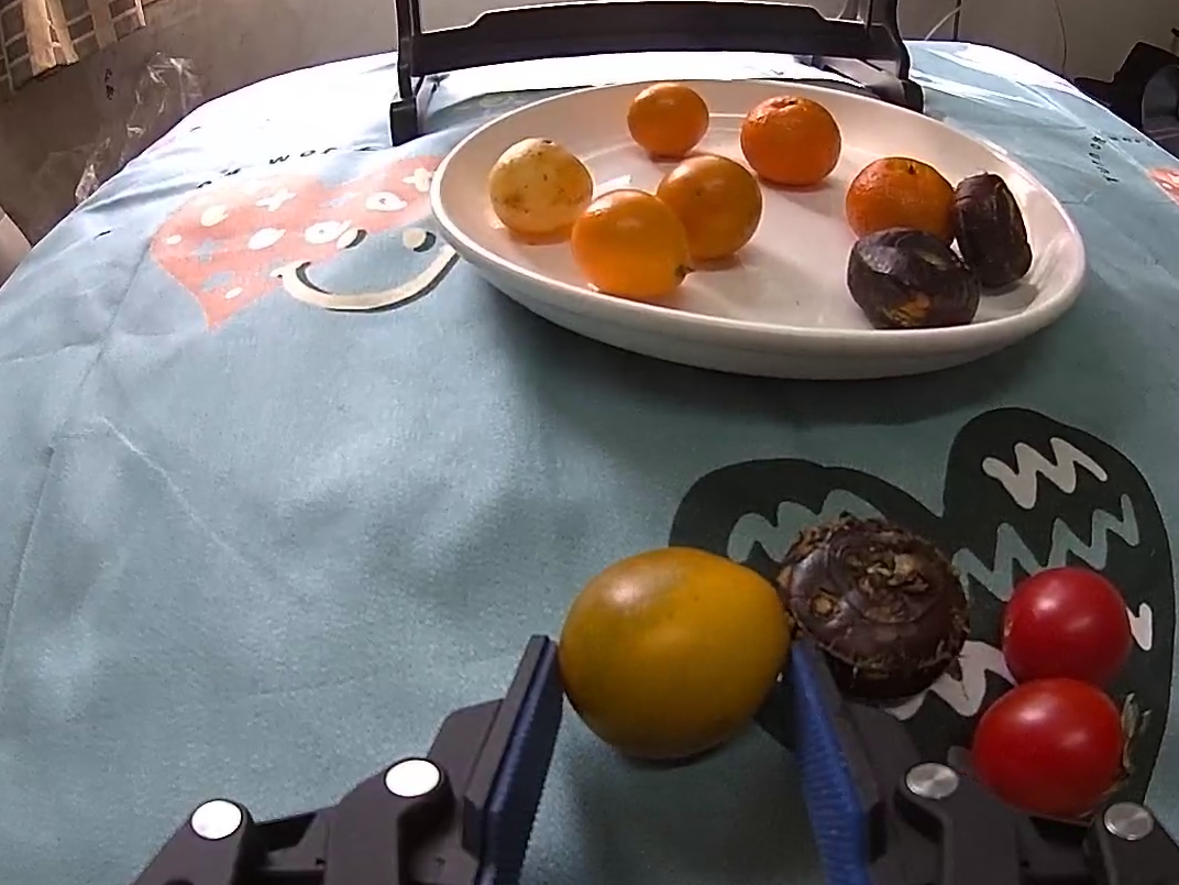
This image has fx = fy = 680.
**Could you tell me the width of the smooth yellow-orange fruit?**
0.037 m

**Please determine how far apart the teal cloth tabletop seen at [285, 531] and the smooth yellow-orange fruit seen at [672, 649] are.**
0.109 m

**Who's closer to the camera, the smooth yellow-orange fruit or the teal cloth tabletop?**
the smooth yellow-orange fruit

